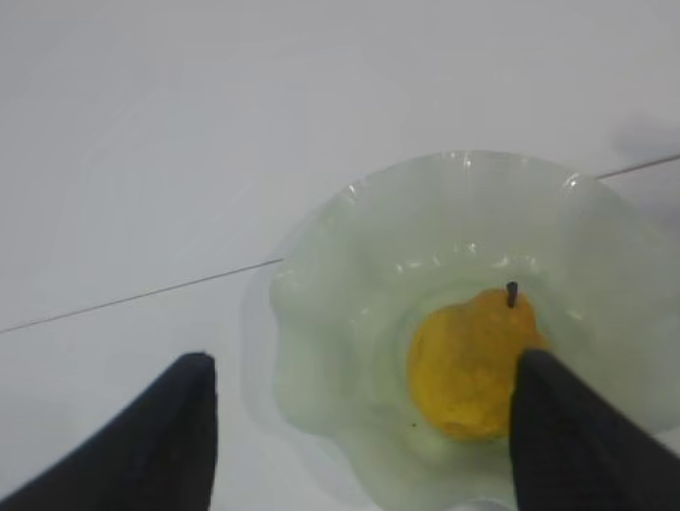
What is the depth gap between the gripper fingertips and the pale green plate seen at (321, 269), along the approach direction only in cm? Roughly is fine. Digits only.
27
Which way, and how far, should the hand shift sideways to be centered on the pear seen at (464, 367) in cm? Roughly is fine.
5 to the right
How big is the sideways gap from the hand to the pale green plate seen at (321, 269), and which way in cm? Roughly is fine.
2 to the left
